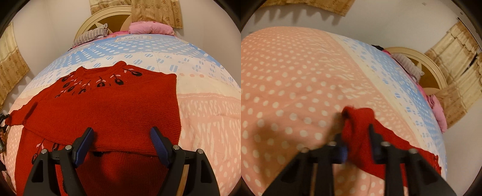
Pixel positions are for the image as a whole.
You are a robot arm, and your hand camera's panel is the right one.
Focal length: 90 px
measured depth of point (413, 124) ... 10.5 inches
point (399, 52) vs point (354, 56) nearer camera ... point (354, 56)
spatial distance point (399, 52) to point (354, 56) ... 62.7 inches
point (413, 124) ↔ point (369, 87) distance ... 8.0 inches
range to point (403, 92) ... 15.3 inches
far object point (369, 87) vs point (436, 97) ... point (436, 97)
